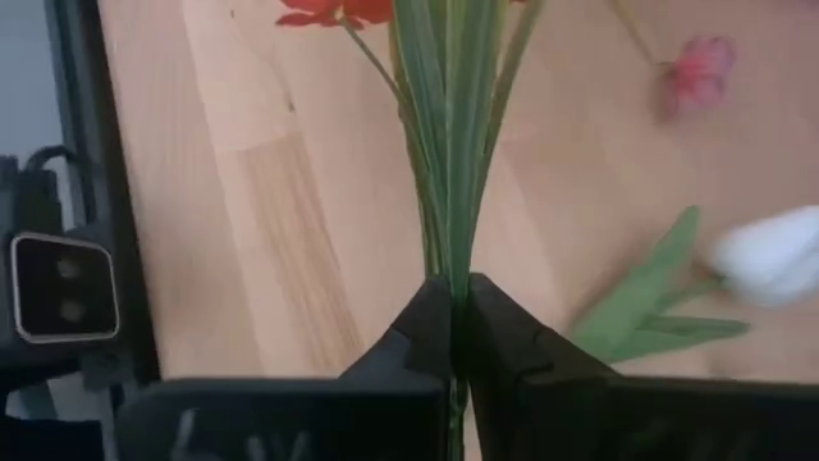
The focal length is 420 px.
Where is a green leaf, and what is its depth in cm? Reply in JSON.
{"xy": [667, 333], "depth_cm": 17.9}
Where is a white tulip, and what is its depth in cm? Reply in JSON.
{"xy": [763, 256], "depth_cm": 15.6}
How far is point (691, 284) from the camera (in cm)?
18.4
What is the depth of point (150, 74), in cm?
22.3
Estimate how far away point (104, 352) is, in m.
0.184
